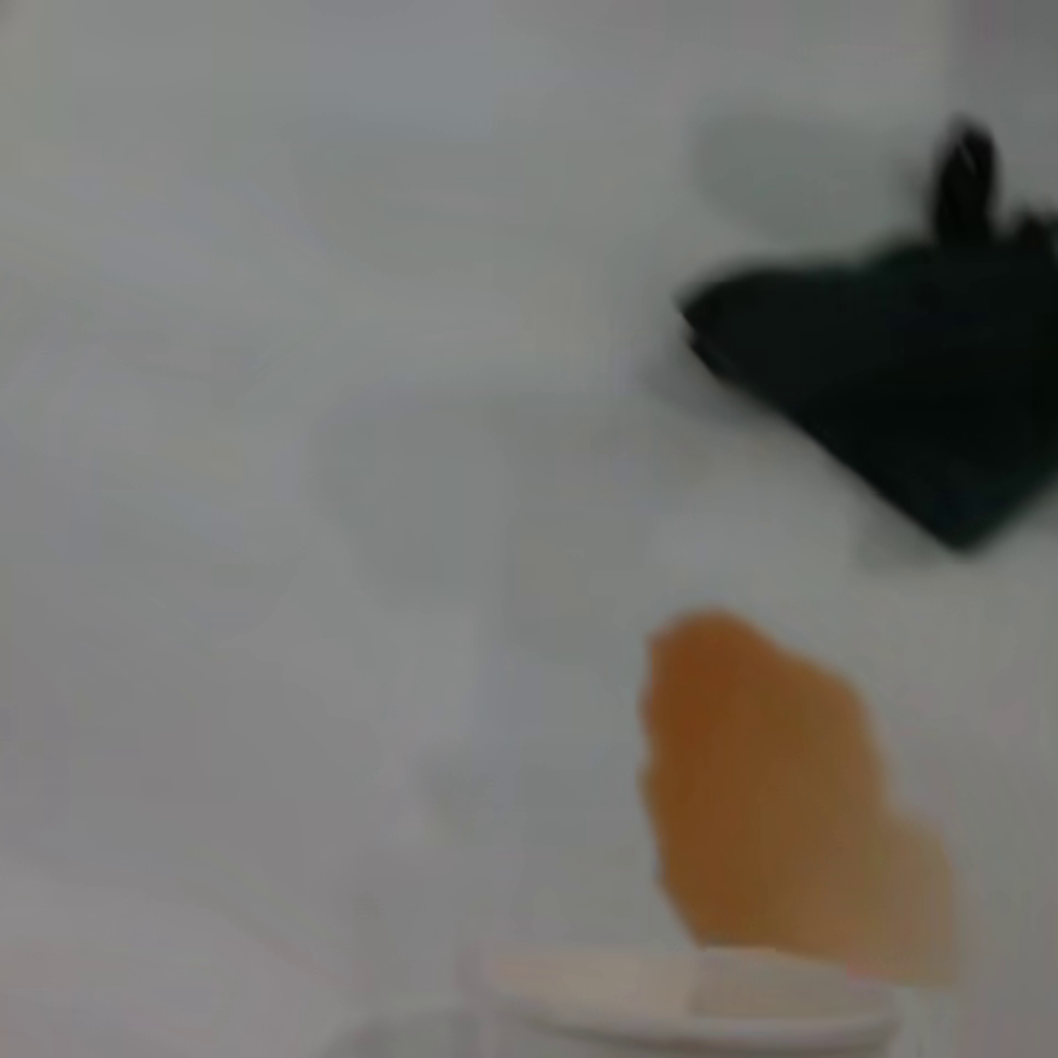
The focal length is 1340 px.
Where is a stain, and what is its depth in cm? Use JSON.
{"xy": [785, 847], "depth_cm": 29.9}
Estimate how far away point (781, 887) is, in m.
0.294
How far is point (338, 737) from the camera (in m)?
0.319
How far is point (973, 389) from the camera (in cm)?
35.1
